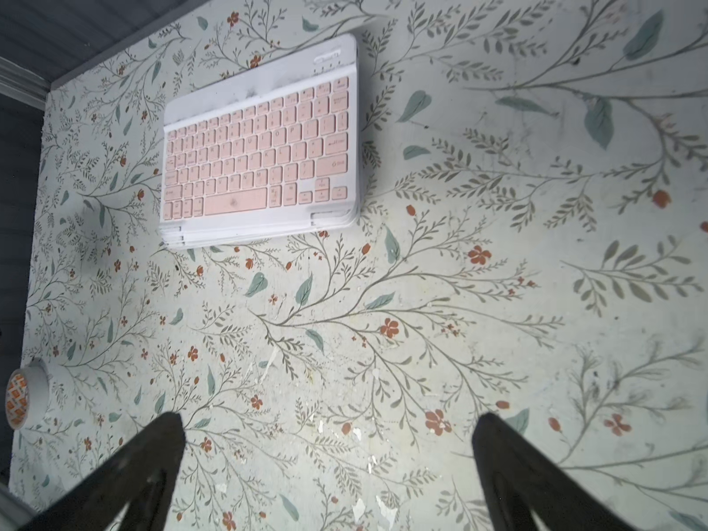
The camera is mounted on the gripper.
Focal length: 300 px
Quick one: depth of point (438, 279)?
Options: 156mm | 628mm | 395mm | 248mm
248mm
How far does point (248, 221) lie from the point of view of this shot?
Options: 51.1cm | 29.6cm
29.6cm
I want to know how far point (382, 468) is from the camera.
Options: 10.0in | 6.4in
10.0in
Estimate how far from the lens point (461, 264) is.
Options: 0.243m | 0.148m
0.243m
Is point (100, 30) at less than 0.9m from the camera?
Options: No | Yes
Yes
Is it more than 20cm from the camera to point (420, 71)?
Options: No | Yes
Yes
